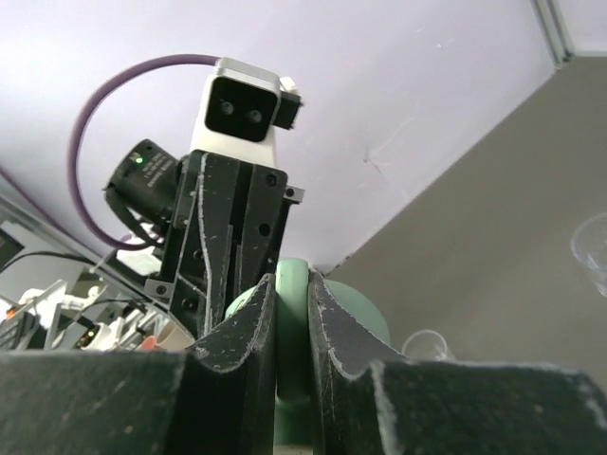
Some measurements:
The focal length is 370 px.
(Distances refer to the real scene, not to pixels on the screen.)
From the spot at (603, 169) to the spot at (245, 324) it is 26.7 in.
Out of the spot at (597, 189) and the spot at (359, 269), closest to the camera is the spot at (597, 189).
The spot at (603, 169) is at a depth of 22.2 in.
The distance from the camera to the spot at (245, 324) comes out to 3.7 in.
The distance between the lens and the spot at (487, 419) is 1.2 in.
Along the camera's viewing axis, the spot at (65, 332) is 29.1 in out.
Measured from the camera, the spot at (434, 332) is 22.2 in away.
